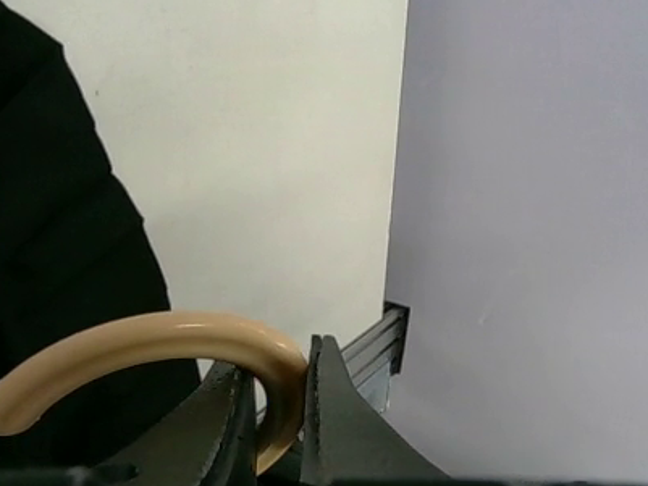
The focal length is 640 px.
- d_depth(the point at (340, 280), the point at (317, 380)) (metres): 0.538
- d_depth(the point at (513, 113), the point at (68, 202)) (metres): 0.353
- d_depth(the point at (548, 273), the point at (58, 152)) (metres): 0.388
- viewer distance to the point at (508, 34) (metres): 0.659
